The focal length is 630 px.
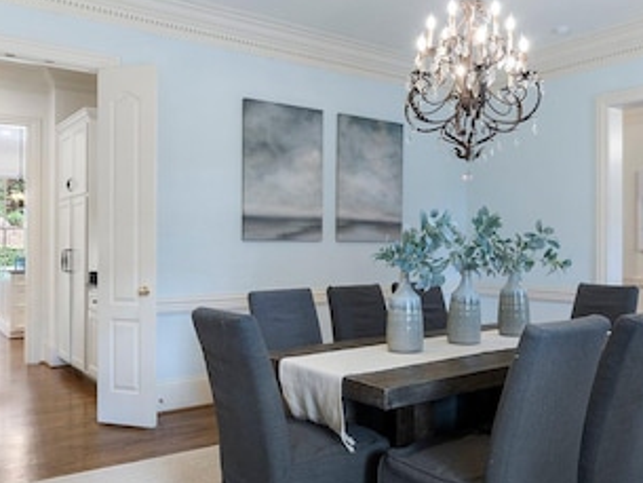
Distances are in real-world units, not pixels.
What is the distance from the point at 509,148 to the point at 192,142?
2.89 meters

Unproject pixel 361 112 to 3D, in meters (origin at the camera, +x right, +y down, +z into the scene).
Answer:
(0.37, -1.14, 5.56)

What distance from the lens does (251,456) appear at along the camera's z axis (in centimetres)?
220

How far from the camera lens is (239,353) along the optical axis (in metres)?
2.08

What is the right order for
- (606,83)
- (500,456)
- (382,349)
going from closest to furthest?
(500,456)
(382,349)
(606,83)

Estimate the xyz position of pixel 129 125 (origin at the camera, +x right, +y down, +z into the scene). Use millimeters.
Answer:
(-1260, -772, 4262)

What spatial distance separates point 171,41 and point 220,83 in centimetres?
45

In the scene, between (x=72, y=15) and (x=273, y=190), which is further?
(x=273, y=190)

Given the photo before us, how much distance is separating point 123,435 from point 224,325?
7.85ft

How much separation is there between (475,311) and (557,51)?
3.33 metres

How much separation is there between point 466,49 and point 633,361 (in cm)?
171

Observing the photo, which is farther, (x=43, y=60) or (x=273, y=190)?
(x=273, y=190)

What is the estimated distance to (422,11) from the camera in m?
4.64

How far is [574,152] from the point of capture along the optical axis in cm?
521

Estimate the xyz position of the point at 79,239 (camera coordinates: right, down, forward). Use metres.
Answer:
(-2.14, -0.02, 5.76)

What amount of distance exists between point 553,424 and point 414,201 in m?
4.16

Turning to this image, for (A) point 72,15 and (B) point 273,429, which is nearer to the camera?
(B) point 273,429

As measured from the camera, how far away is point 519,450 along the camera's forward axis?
1817 millimetres

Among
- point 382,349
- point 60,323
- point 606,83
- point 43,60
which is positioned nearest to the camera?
point 382,349

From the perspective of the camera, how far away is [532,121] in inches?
215

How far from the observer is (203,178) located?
4.73 m

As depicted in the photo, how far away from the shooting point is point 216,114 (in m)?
4.79

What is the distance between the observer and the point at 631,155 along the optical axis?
753cm
